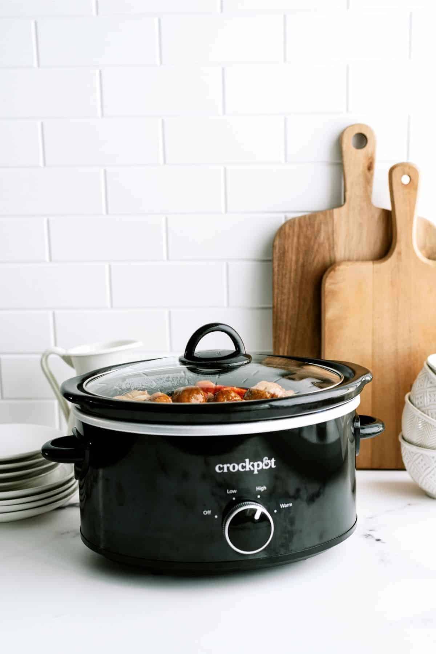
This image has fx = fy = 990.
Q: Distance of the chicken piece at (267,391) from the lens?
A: 45 inches
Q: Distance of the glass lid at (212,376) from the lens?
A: 46 inches
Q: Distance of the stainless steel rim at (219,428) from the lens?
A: 41 inches
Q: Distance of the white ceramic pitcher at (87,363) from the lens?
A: 57 inches
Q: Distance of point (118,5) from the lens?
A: 60 inches
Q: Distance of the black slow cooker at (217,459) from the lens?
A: 42 inches
